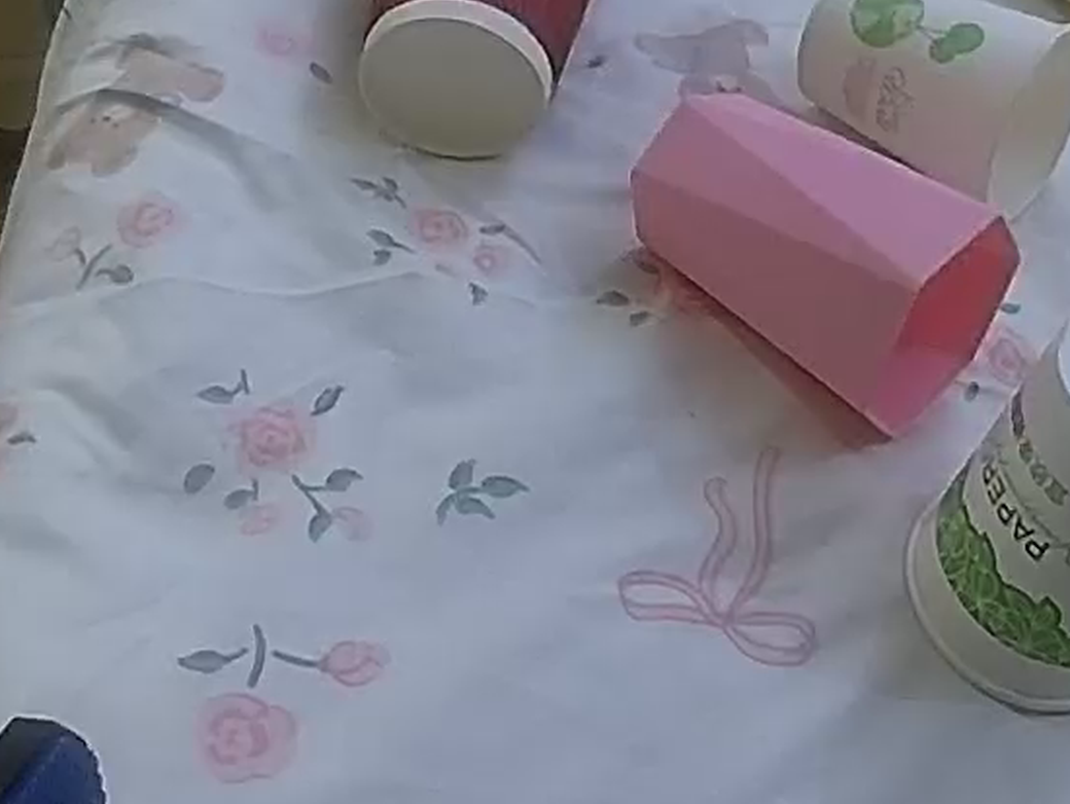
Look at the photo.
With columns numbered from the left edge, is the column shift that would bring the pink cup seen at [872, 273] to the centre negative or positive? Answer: Negative.
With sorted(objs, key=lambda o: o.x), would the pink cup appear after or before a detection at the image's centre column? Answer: After.
